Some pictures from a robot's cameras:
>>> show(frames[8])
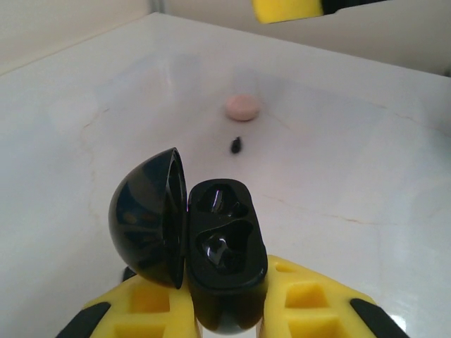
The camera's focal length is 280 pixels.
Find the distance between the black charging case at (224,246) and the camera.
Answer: Roughly 78 mm.
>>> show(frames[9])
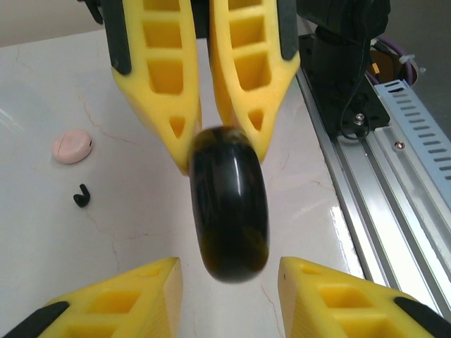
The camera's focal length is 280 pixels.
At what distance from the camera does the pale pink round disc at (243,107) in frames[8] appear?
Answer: I'd say 391 mm.
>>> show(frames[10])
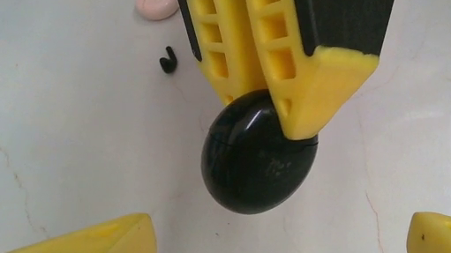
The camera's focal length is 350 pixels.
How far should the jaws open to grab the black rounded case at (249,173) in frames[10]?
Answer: About 41 mm across.
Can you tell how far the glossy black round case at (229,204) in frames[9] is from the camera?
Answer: I'd say 72 mm.
